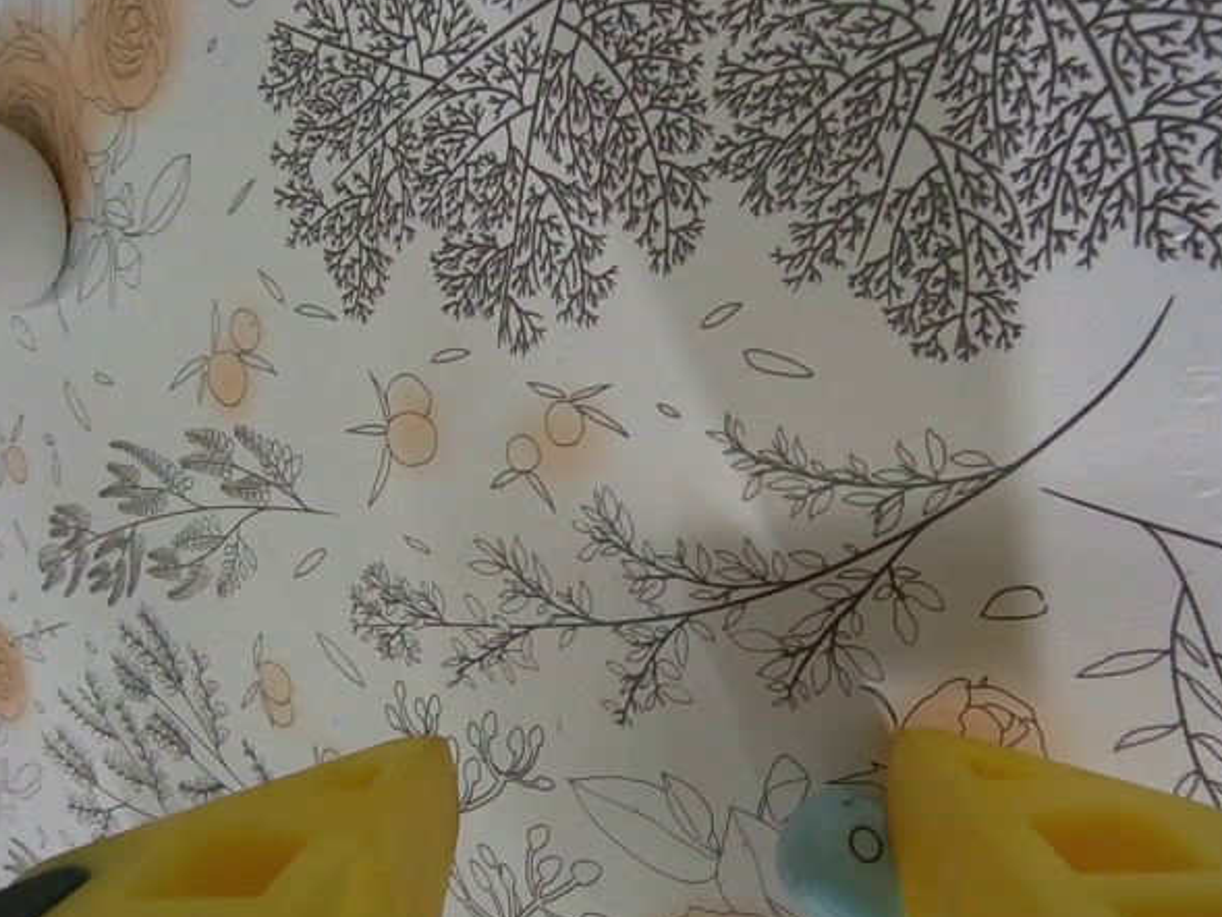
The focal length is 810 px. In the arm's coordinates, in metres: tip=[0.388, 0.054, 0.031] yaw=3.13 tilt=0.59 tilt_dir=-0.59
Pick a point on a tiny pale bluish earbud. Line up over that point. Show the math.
Tiny pale bluish earbud: at (832, 853)
Where the gripper would land: (738, 710)
Offset right in the picture ≈ 0.016 m
Offset up in the picture ≈ -0.011 m
Picture right, in the arm's axes = (cos(yaw), sin(yaw)) = (cos(3.13), sin(3.13)) = (-1.000, 0.012)
Picture up, in the arm's axes = (-sin(yaw), cos(yaw)) = (-0.012, -1.000)
Move = offset right · picture right + offset up · picture up = 0.016 · (-1.000, 0.012) + (-0.011) · (-0.012, -1.000) = (-0.016, 0.011) m
Target = tip + move = (0.388, 0.054) + (-0.016, 0.011) = (0.372, 0.065) m
Length of the move = √((-0.016)² + 0.011²) = 0.019 m
Lined up to begin with (within 0.02 m)? 0.019 < 0.02, so yes
